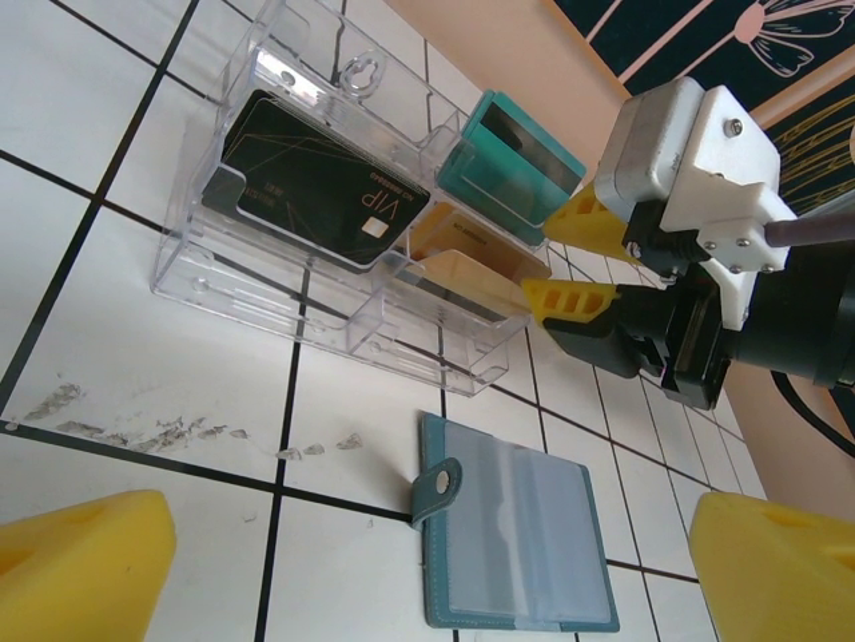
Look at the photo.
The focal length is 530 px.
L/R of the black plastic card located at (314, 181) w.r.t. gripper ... left
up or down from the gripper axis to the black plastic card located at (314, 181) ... up
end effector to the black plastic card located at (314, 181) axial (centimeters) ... 16.1
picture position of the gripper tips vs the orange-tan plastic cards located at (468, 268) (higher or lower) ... lower
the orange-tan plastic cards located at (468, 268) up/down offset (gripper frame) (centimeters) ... 2.4 down
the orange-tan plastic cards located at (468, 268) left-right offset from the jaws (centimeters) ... 2.0 right
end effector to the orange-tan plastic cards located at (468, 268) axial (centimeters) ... 19.0
